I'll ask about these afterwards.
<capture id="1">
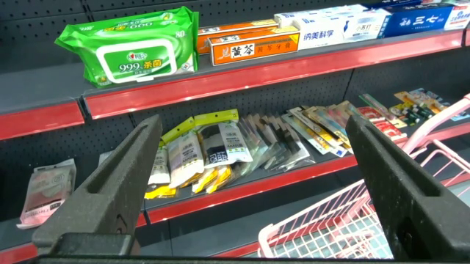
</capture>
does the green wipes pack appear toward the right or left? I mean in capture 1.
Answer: left
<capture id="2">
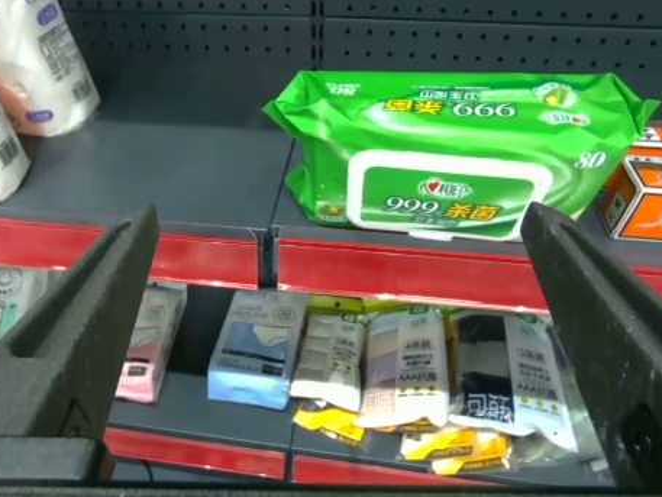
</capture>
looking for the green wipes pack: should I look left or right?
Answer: right
